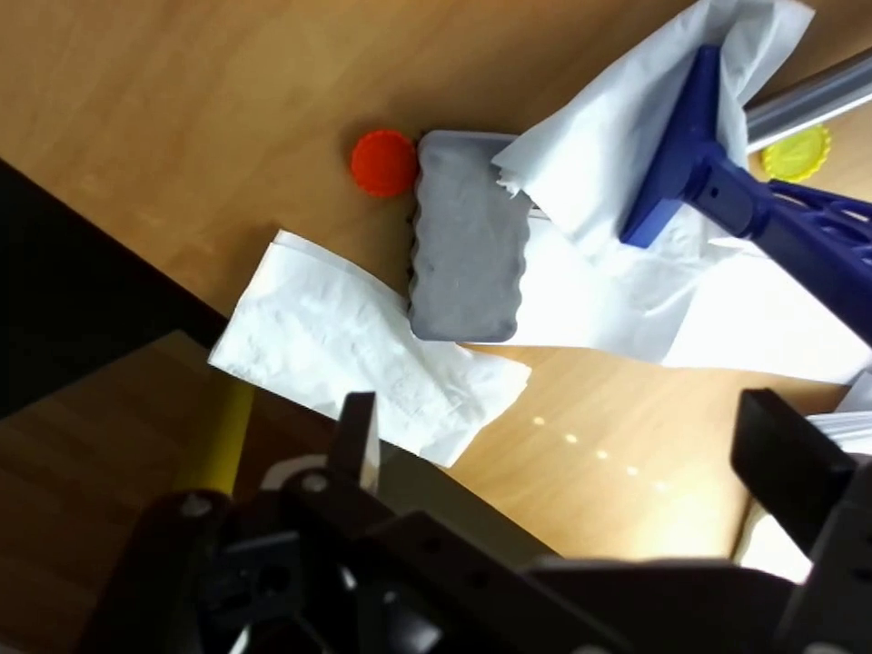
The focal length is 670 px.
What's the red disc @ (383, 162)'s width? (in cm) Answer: About 3.3 cm.
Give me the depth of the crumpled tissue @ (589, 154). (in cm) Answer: The crumpled tissue @ (589, 154) sits about 31.3 cm away.
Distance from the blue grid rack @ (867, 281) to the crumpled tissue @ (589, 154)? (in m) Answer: Just about 0.139 m.
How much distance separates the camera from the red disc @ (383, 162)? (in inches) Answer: Estimated at 12.5 in.
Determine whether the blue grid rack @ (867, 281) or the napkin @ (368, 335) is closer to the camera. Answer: The nearer one is the blue grid rack.
